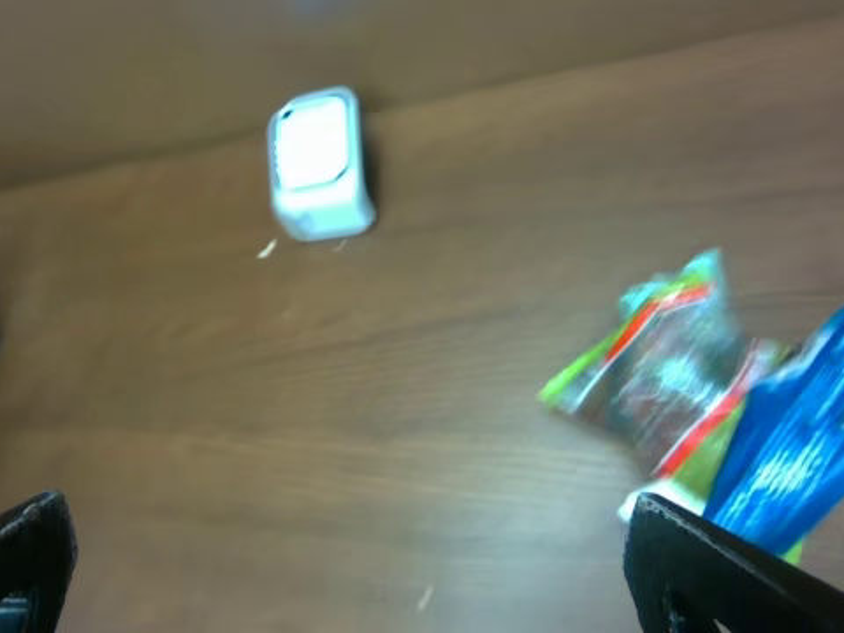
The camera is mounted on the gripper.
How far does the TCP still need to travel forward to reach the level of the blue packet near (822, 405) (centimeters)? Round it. 20 centimeters.
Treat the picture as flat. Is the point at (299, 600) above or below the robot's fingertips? Below.
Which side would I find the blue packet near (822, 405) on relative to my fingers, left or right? Right.
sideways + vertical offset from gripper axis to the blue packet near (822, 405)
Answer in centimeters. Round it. Right by 27 centimeters / down by 11 centimeters.
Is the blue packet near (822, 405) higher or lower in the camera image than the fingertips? Higher.
